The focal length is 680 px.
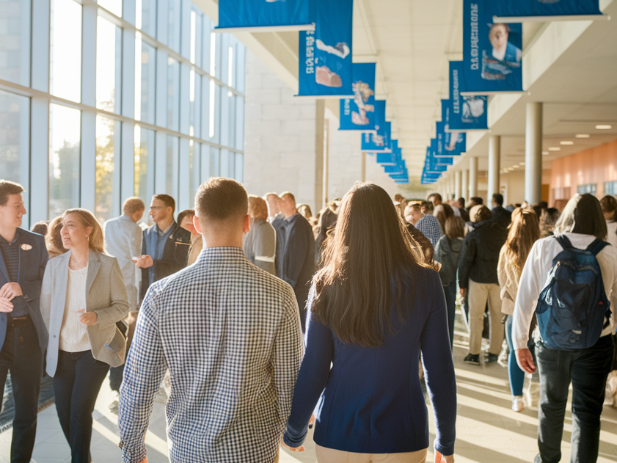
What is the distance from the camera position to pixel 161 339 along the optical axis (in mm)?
2427

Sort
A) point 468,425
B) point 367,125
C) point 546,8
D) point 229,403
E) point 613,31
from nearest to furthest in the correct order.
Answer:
point 229,403 < point 468,425 < point 546,8 < point 613,31 < point 367,125

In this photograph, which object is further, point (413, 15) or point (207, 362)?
point (413, 15)

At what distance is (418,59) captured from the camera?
18.5m

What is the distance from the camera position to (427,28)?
1539cm

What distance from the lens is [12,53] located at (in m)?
8.87

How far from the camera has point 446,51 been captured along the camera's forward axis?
17.5 meters

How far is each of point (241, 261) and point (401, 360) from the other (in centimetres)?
68

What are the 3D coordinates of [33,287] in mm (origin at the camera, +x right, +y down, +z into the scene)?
(-1803, 365, 4401)

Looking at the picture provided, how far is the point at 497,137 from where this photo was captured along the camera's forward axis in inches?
999

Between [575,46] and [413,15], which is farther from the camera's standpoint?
[413,15]

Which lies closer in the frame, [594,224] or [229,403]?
[229,403]

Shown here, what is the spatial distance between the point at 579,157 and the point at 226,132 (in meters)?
18.4

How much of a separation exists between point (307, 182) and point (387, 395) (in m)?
18.0

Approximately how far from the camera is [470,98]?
54.6ft

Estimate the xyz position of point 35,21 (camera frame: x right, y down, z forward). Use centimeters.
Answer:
(-378, -291, 934)

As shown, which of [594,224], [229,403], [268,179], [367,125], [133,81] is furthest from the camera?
[268,179]

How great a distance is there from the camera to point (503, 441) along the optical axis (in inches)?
219

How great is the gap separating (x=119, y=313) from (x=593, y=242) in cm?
296

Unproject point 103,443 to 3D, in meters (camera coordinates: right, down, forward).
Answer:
(-1.63, 1.68, 5.35)

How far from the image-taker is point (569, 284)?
4034 mm

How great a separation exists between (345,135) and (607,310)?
131 feet

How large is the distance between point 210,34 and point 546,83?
8627 mm
